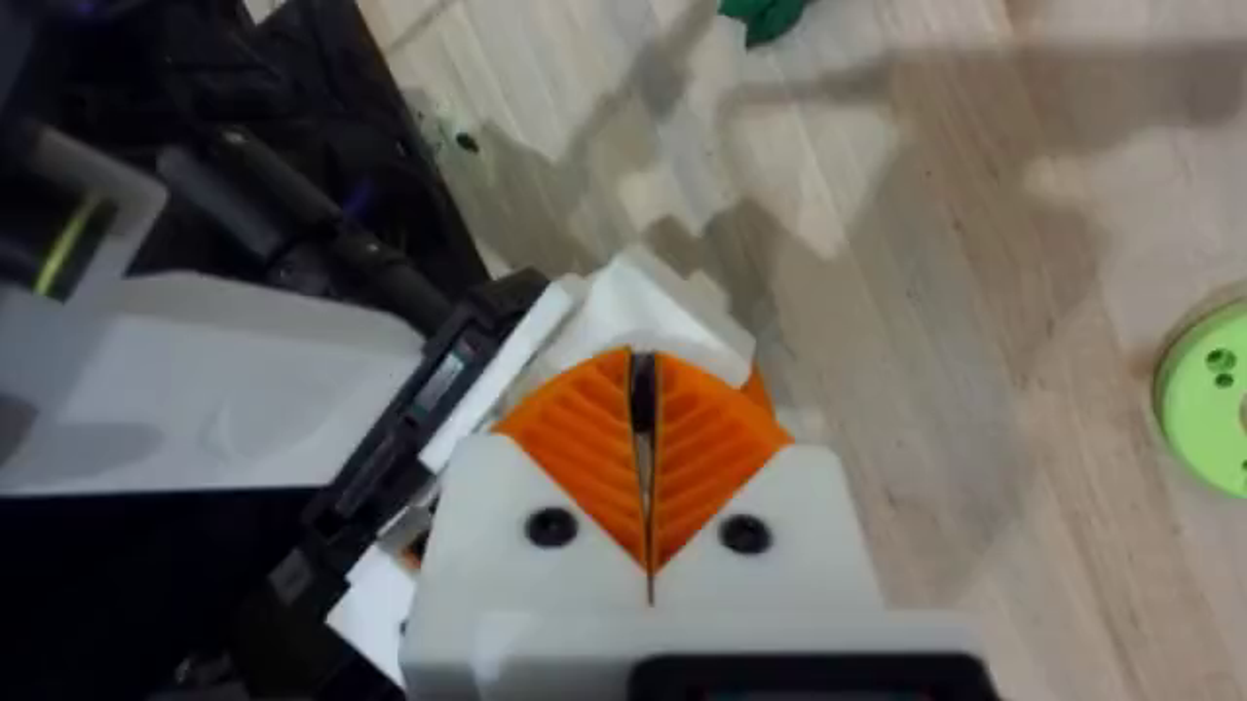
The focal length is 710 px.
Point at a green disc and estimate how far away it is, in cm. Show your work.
Location: (1201, 376)
Opposite edges: (1200, 320), (1200, 476)
Size in the image = 476 - 320 = 156 px
Actual size ≈ 6.7 cm
Distance from the camera = focal length * actual size / size in the image = 710 * 6.7 / 156 = 30.5 cm
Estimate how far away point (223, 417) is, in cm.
18.0
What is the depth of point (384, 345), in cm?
20.4
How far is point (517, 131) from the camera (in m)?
0.39
